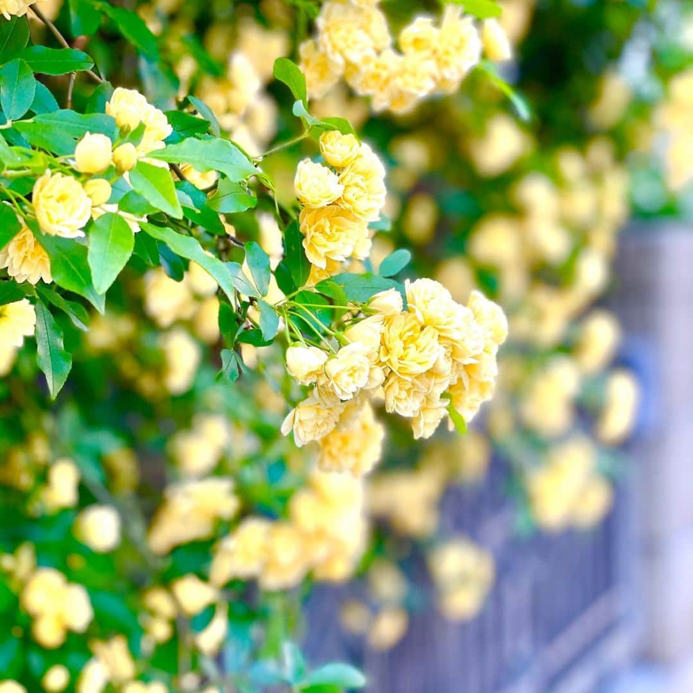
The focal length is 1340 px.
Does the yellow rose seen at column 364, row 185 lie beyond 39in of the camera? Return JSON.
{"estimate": false}
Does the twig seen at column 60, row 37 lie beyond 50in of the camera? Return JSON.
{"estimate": false}
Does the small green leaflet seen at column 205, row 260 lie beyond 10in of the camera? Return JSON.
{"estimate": true}
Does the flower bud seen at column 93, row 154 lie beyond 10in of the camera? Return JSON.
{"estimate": true}
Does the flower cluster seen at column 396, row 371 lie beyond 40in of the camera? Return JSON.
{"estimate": false}
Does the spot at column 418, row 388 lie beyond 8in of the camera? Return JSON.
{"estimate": true}
